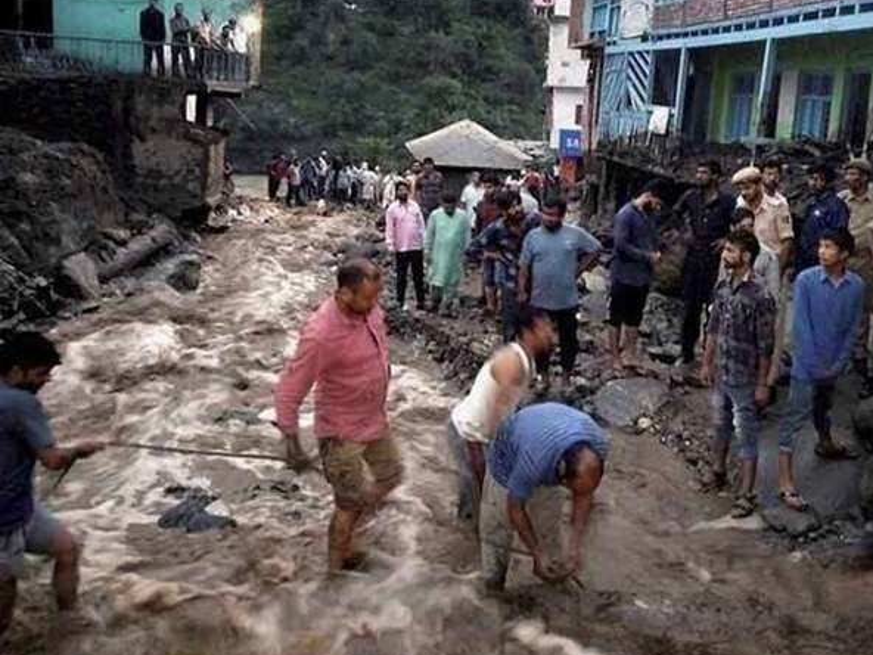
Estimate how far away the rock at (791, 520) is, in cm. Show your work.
Edge pixels: (759, 511), (822, 527)
Actual size ≈ 41.6 cm
Size in pixels = √((822 - 759)² + (527 - 511)²) = 65 px
Focal length ≈ 980 px
Distance = focal length × actual size / size in pixels = 980 × 41.6 / 65 = 627.2 cm
